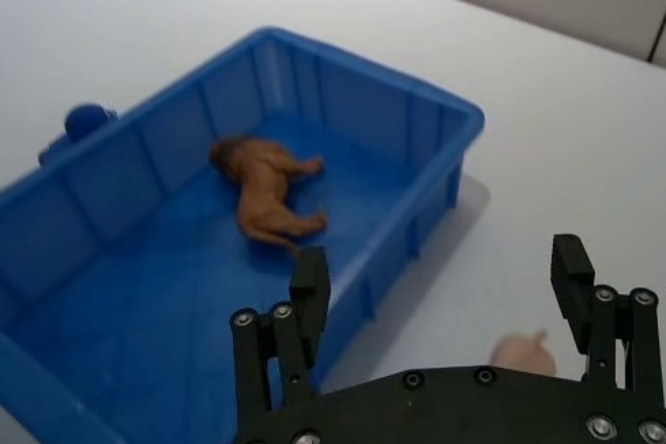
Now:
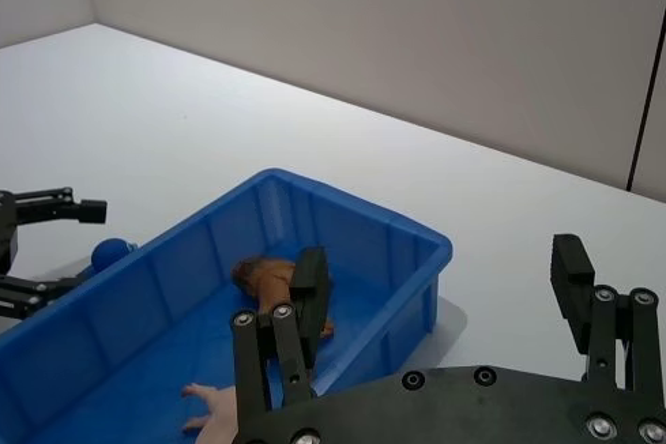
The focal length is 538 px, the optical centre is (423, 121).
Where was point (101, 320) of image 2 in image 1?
[87, 193]
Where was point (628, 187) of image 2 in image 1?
[650, 57]
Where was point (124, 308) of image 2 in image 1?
[112, 180]
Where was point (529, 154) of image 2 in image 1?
[545, 23]
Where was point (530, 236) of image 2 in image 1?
[551, 109]
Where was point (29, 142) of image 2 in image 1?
out of view
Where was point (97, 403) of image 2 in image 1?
[93, 280]
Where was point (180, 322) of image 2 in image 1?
[175, 195]
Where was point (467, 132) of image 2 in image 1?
out of view
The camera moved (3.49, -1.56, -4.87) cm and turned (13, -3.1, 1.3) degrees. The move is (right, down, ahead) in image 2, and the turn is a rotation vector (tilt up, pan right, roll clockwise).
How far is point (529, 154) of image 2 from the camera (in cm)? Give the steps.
Same point in image 1: (545, 23)
Lens distortion: small
Corrected for the turn = (545, 23) rotated by (-13, 3.1, -1.3) degrees = (573, 143)
Parallax in x = 573 - 529 = 44 px
Pixels from centre = 573 - 423 = 150 px
Depth = (focal length · move right - pixels from centre · move ahead) / parallax = (538 · 3.49 - 150 · (-4.87)) / 44 = (1877.62 - (-730.5)) / 44 = 2608.12 / 44 = 59.3 cm
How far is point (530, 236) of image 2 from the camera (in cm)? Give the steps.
Same point in image 1: (551, 109)
Lens distortion: small
Corrected for the turn = (551, 109) rotated by (-13, 3.1, -1.3) degrees = (586, 230)
Parallax in x = 586 - 530 = 56 px
Pixels from centre = 586 - 423 = 163 px
Depth = (focal length · move right - pixels from centre · move ahead) / parallax = (538 · 3.49 - 163 · (-4.87)) / 56 = (1877.62 - (-793.81)) / 56 = 2671.43 / 56 = 47.7 cm
